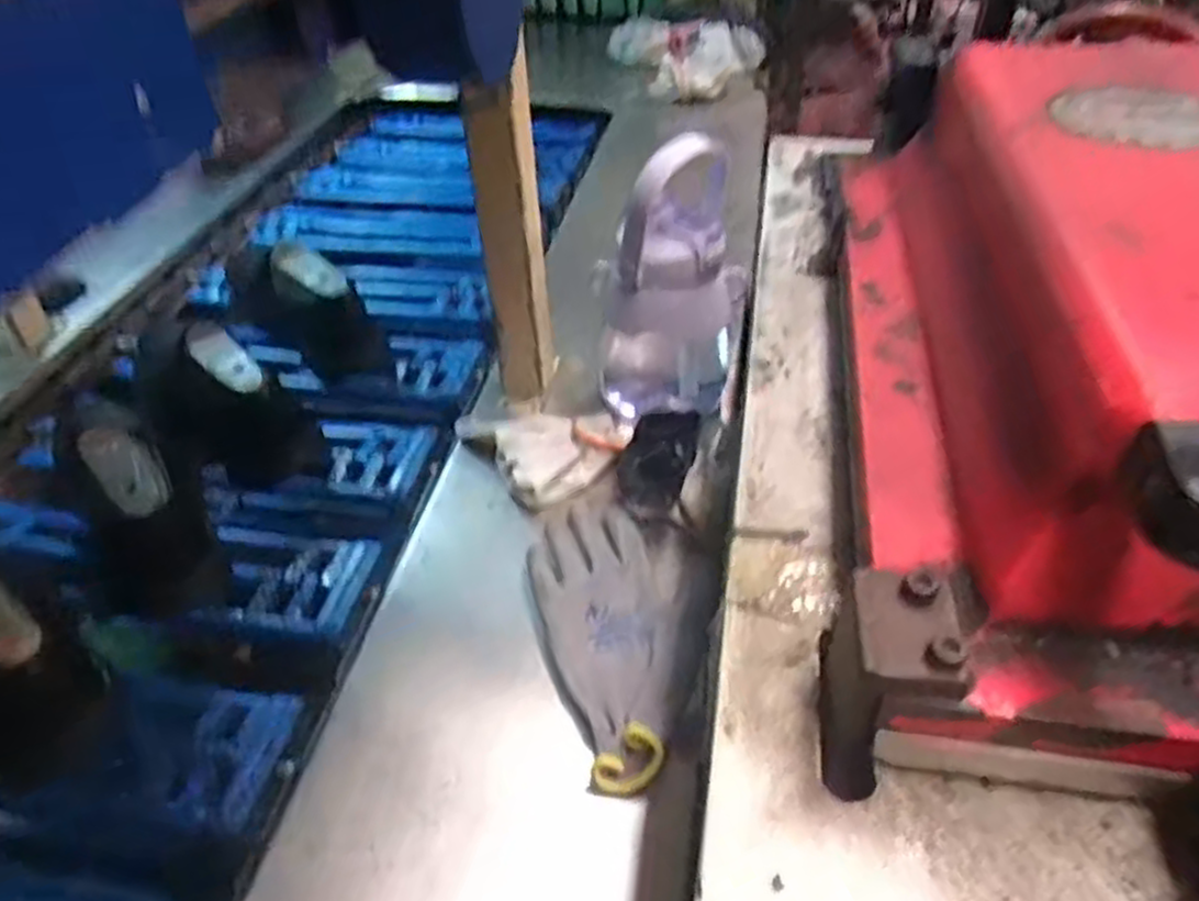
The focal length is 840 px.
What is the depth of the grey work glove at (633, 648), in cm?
54.1
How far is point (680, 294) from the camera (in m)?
0.641
